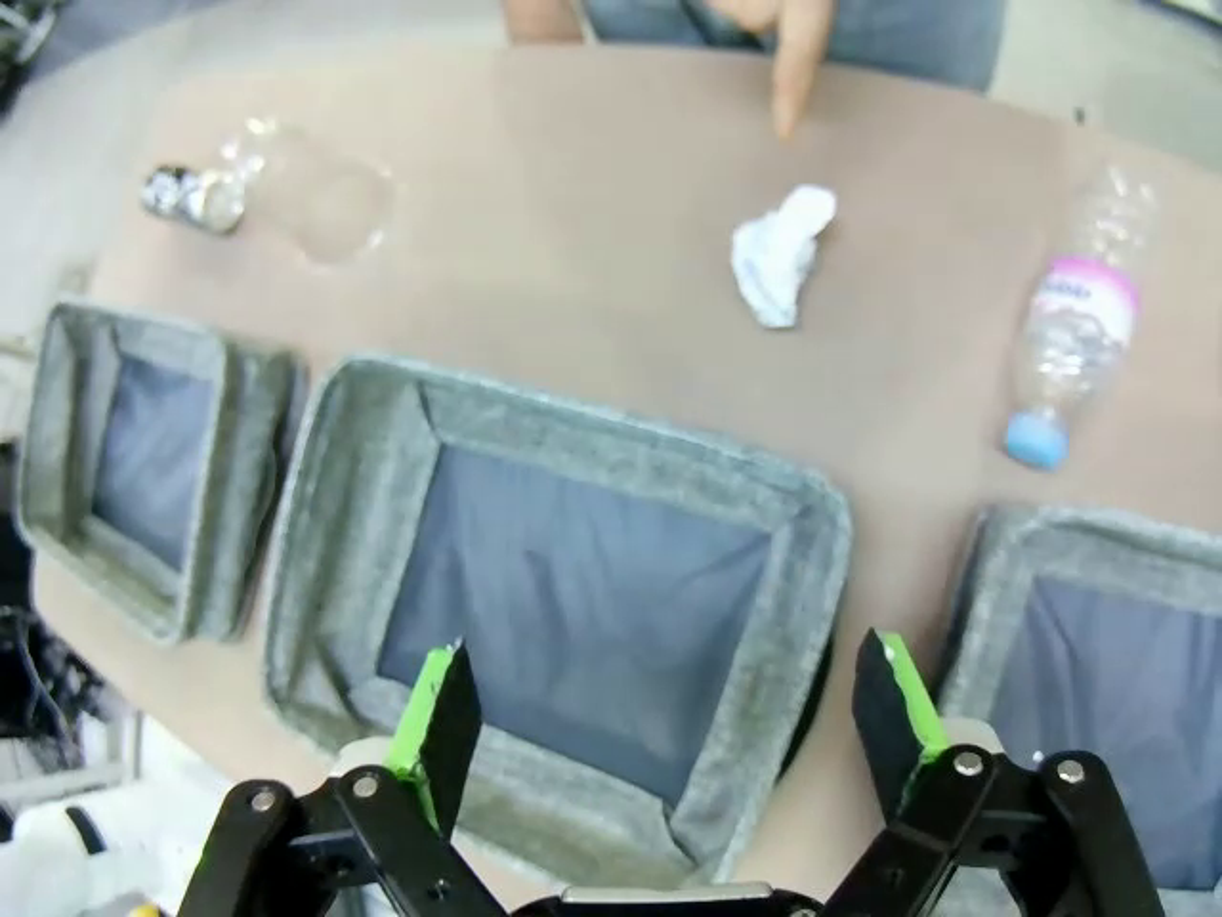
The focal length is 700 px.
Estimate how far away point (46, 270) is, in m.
2.13
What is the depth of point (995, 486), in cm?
32.5
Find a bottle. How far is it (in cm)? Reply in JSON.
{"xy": [1075, 339], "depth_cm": 27.6}
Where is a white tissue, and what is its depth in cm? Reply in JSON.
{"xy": [774, 247], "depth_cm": 33.7}
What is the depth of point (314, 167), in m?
0.40
